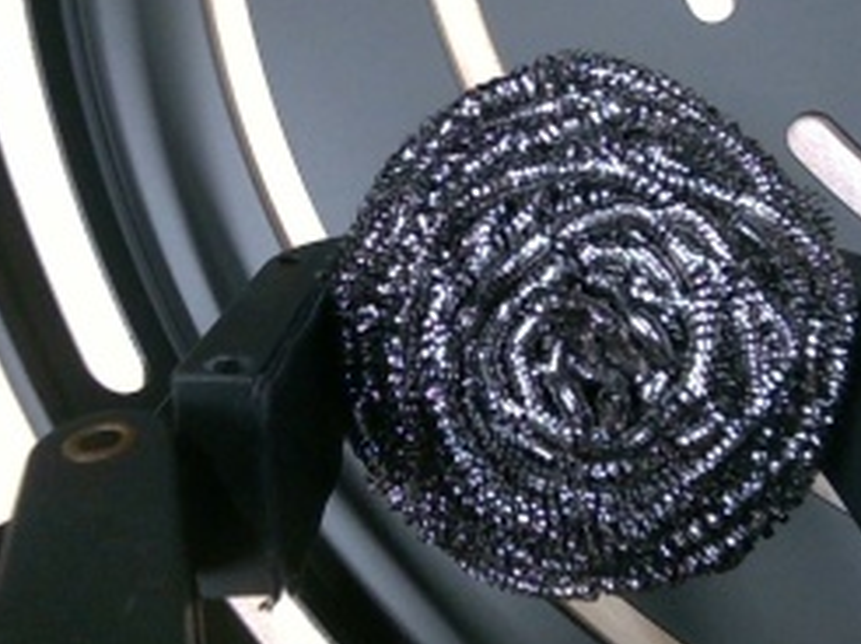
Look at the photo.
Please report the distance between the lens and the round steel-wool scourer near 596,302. 6.4 centimetres
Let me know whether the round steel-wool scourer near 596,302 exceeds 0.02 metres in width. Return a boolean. true
